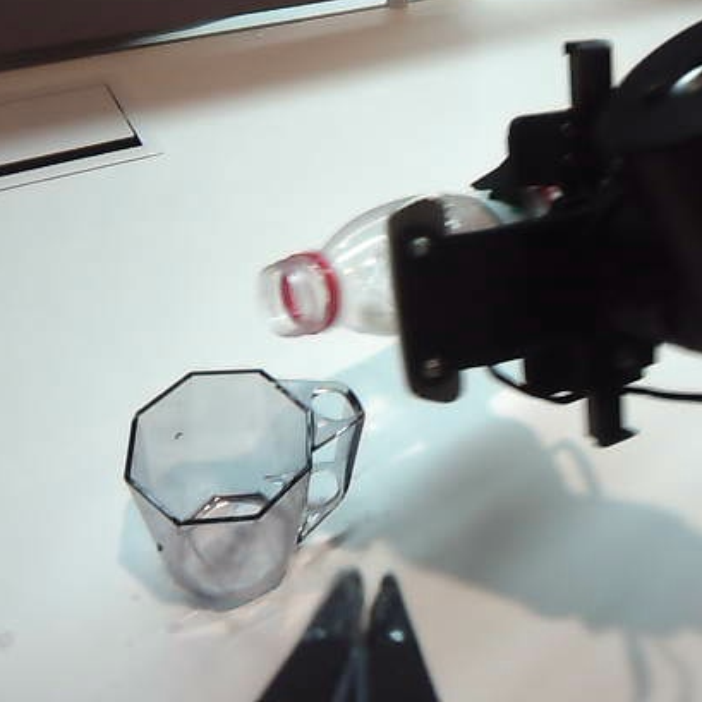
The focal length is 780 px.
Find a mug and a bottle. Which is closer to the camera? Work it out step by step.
Mug: pixel (242, 453), depth ≈ 41.5 cm
Bottle: pixel (333, 285), depth ≈ 30.0 cm
Compare the depths: 30.0 < 41.5
Closer: bottle
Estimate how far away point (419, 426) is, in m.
0.484
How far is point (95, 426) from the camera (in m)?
0.455
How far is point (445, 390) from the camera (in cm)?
29.3
